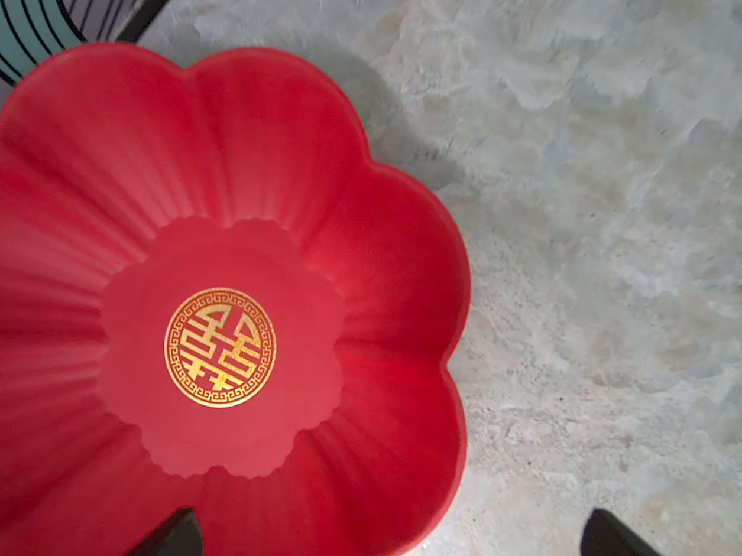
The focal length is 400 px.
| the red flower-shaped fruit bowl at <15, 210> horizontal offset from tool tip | 17 cm left |
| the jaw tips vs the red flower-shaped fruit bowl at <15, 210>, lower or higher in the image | lower |
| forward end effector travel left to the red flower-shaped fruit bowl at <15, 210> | 12 cm |
